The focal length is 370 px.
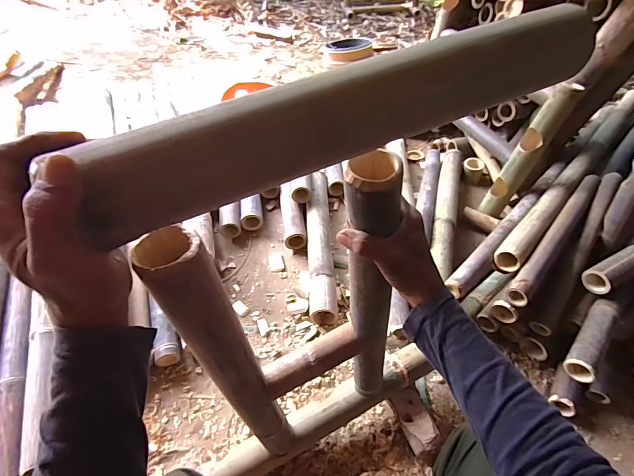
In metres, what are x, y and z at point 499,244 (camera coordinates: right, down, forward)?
(0.498, 0.017, 0.983)

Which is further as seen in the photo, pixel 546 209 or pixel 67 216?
pixel 546 209

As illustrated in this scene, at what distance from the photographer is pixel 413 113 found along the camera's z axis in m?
0.324

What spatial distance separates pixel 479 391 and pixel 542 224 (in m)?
0.808

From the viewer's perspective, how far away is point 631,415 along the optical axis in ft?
2.842

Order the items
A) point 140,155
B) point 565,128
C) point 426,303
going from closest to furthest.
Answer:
point 140,155 → point 426,303 → point 565,128

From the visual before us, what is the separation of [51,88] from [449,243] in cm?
247.8

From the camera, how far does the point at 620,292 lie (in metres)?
1.019

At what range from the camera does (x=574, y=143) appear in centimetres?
145.3

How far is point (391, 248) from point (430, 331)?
0.335 feet

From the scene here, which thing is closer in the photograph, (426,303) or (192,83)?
(426,303)

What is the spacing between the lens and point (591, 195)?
110.2 centimetres

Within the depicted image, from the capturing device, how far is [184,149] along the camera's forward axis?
0.260 meters

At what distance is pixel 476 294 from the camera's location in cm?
105.0

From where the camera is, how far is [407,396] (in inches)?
34.04

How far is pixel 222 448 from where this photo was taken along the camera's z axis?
82.3 cm

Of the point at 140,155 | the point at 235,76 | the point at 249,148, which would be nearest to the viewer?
the point at 140,155

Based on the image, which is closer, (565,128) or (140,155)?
(140,155)

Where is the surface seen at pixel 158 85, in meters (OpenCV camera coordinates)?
(-0.831, -0.801, 1.929)

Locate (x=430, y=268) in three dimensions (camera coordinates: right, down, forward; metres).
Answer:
(0.131, 0.035, 0.418)

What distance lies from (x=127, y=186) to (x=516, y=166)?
1211 mm

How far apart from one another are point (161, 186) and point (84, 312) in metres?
0.100

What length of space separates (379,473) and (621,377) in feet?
2.163
